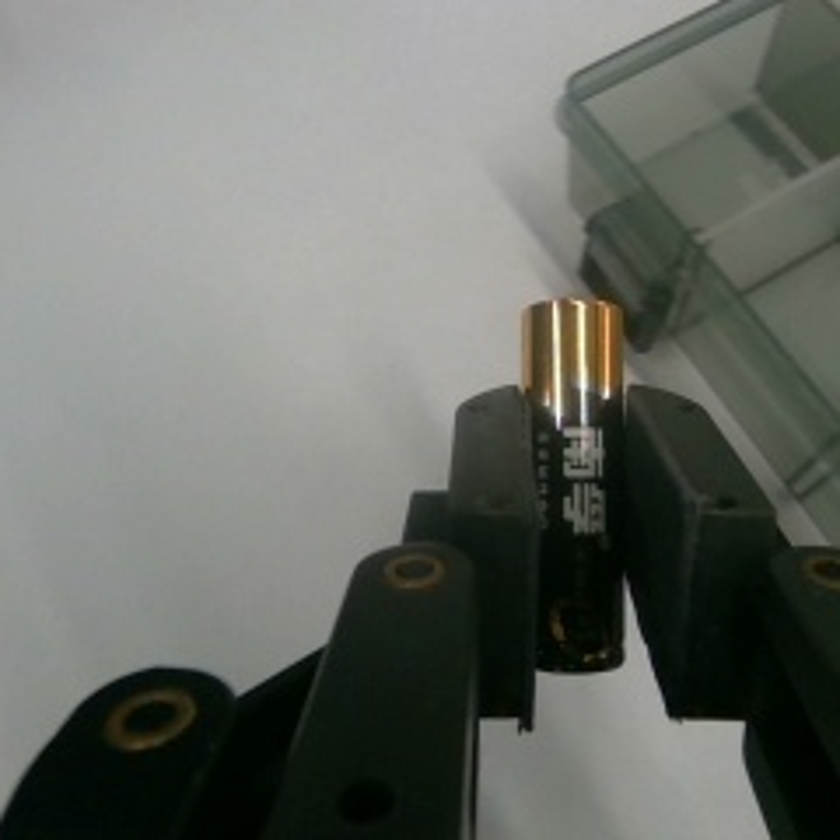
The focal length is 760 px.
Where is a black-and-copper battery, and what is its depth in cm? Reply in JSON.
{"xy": [572, 327], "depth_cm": 9.1}
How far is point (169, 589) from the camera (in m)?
0.174
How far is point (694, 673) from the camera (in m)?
0.073
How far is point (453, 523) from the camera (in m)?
0.072
